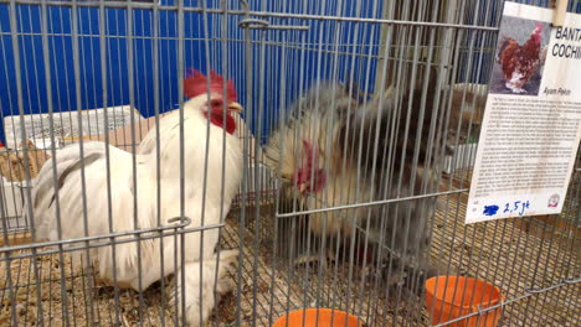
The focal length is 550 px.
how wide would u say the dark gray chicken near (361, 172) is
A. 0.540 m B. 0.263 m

B

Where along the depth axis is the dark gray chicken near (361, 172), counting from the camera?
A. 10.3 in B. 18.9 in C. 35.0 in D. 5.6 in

C

